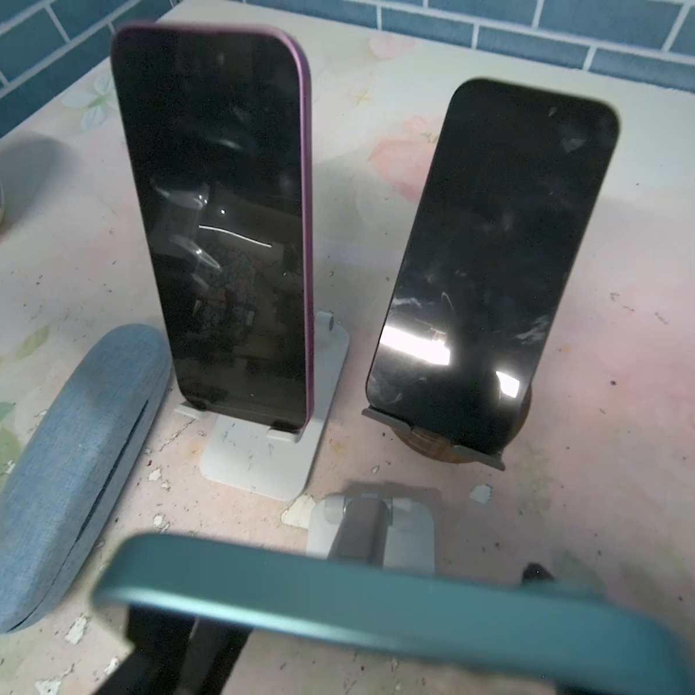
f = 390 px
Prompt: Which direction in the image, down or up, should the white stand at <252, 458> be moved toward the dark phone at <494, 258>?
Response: up

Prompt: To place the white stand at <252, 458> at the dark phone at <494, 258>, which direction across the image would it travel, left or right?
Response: right

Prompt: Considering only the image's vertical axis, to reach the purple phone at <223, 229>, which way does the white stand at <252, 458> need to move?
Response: up

